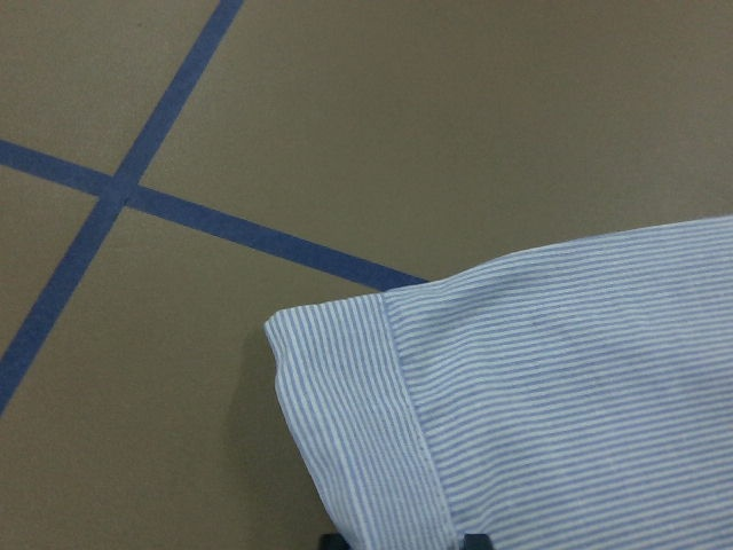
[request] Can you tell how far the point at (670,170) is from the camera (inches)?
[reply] 9.0 in.
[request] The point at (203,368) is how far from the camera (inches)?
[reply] 7.1 in.
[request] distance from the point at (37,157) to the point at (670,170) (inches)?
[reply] 10.2 in.
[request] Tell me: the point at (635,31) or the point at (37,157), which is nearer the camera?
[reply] The point at (37,157).
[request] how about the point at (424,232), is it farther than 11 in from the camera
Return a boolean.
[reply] False
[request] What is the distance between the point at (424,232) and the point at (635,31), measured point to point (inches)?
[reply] 6.2 in.
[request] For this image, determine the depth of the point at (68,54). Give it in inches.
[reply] 8.9 in.
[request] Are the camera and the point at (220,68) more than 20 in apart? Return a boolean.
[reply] False
